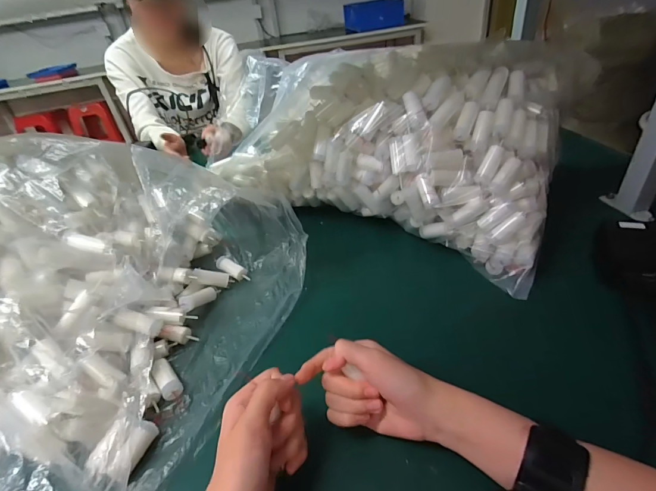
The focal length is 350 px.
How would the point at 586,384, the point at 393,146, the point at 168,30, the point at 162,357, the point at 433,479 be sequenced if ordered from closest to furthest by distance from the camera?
1. the point at 433,479
2. the point at 586,384
3. the point at 162,357
4. the point at 393,146
5. the point at 168,30

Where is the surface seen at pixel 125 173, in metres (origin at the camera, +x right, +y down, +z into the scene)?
(-0.273, -0.098, 0.479)

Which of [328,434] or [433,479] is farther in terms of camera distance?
[328,434]

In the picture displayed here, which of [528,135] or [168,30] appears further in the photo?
[168,30]

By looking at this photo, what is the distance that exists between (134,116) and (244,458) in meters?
1.115

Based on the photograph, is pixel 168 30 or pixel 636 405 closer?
pixel 636 405

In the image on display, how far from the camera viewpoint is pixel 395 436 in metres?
0.309

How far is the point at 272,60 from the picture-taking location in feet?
2.162

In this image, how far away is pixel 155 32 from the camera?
1.016m

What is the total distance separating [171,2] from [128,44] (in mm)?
183

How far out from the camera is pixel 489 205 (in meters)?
0.438

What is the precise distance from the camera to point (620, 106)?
61.33 inches

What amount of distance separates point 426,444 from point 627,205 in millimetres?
474

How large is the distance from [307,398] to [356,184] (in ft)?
1.025

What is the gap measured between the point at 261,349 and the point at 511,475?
268 mm

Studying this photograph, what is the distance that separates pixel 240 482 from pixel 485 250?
37.4cm

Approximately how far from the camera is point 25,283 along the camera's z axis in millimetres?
384

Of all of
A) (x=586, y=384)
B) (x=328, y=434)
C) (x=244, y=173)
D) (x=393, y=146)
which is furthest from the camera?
(x=244, y=173)

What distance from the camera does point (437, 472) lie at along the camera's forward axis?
0.951 ft

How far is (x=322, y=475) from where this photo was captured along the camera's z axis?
31.0cm

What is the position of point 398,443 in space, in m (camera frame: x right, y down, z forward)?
(0.062, 0.175, 0.312)

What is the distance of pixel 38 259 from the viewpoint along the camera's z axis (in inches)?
15.78

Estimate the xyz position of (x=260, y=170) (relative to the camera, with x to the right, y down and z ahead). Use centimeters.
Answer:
(-11.7, -13.0, 61.3)
